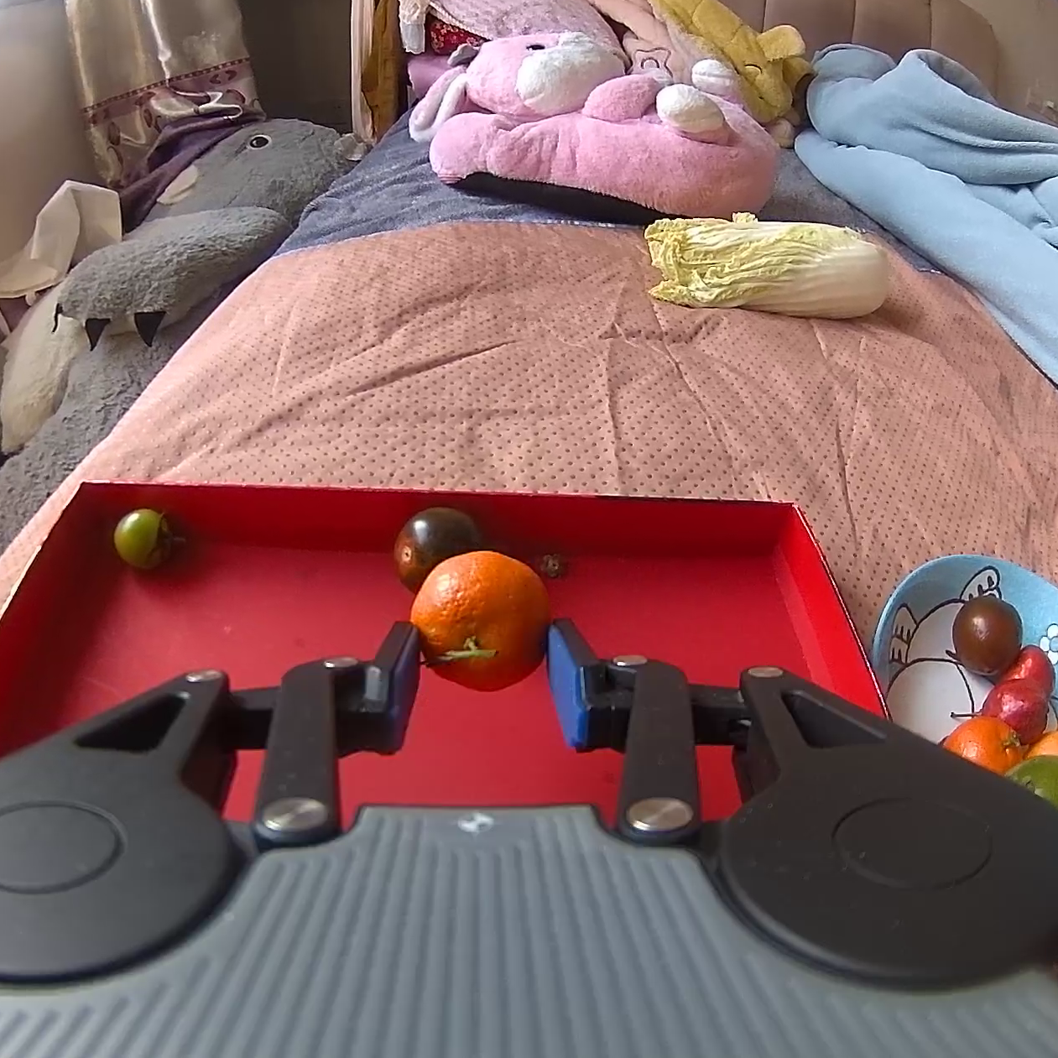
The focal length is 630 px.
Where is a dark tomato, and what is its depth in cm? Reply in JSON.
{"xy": [432, 539], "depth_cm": 23.6}
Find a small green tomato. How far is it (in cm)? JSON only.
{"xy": [140, 539], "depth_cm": 24.3}
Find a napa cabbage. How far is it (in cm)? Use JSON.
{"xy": [763, 266], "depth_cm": 42.6}
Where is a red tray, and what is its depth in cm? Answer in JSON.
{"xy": [638, 509], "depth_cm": 26.0}
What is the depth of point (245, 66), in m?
1.104
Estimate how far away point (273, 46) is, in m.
1.209
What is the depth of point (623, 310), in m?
0.434
